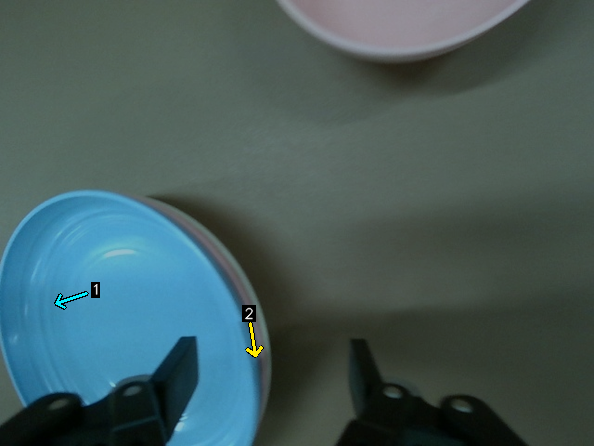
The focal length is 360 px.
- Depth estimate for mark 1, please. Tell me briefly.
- 9.8 inches or so.
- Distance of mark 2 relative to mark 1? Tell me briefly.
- My estimate is 6.3 inches.
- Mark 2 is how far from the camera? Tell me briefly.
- 7.3 inches from the camera.
